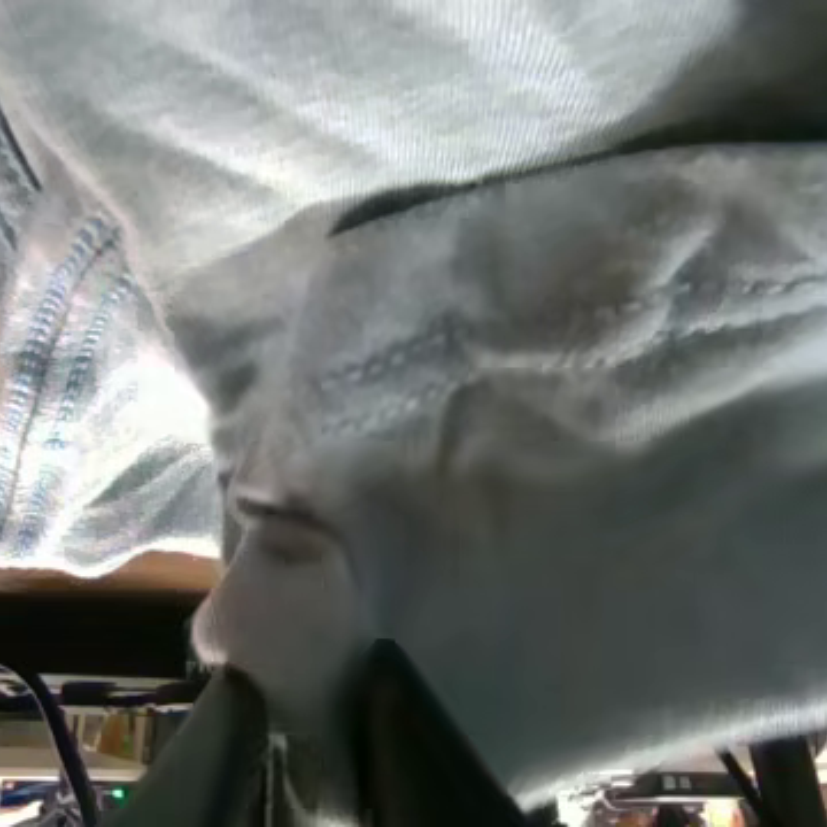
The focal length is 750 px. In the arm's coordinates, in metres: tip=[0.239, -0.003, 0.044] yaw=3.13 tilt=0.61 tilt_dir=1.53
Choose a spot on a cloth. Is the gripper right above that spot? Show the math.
Cloth: pixel (552, 393)
Going straight down, the gripper lands at: (324, 412)
Error right in the image ≈ 0.037 m
Error up in the image ≈ -0.005 m, ignoring height (the point only appears above the landing spot because of the viewpoint)
Image right, in the arm's axes = (cos(yaw), sin(yaw)) = (cos(3.13), sin(3.13)) = (-1.000, 0.012)
Image up, in the arm's axes = (-sin(yaw), cos(yaw)) = (-0.012, -1.000)
Move = error right · image right + error up · image up = 0.037 · (-1.000, 0.012) + (-0.005) · (-0.012, -1.000) = (-0.037, 0.005) m
New position = tip + move = (0.239, -0.003) + (-0.037, 0.005) = (0.202, 0.002) m
Length of the move = √((-0.037)² + 0.005²) = 0.037 m
Lined up (within 0.02 m)? 0.037 ≥ 0.02, so no
